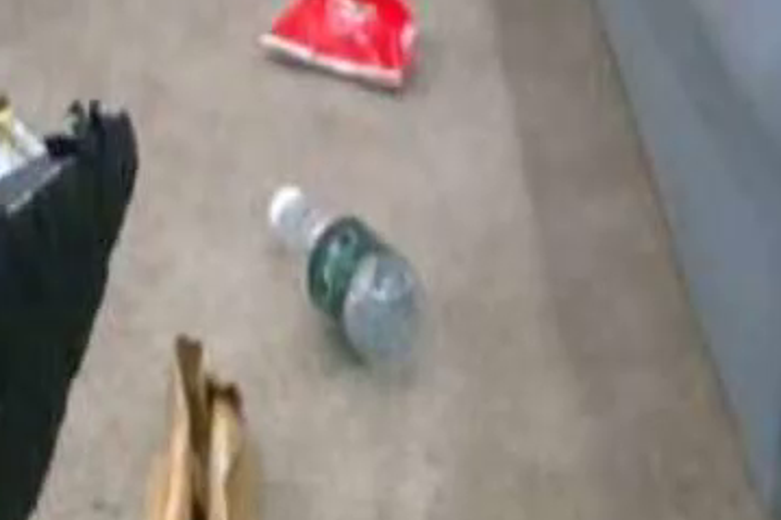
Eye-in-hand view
Can u tell how long the bottle seen at (x=362, y=286) is
0.157 m.
What depth does the camera see the bottle seen at (x=362, y=286) at?
0.732 m.
